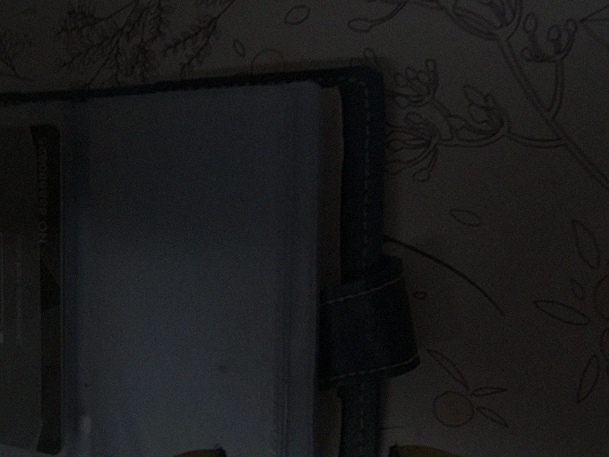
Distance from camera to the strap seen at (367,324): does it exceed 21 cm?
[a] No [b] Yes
a
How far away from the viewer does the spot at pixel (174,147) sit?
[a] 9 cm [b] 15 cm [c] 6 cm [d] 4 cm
b
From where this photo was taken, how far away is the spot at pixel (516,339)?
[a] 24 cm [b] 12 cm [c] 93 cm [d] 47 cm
b
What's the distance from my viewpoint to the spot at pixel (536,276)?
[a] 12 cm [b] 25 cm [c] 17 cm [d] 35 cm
a
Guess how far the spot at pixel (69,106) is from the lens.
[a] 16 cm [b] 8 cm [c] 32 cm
a
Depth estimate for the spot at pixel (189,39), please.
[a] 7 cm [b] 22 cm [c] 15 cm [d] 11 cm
c
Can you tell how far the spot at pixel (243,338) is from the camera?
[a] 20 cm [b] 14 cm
b
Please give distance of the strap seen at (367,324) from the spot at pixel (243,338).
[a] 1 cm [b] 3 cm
b
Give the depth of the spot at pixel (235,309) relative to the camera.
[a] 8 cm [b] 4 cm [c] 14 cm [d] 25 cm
c
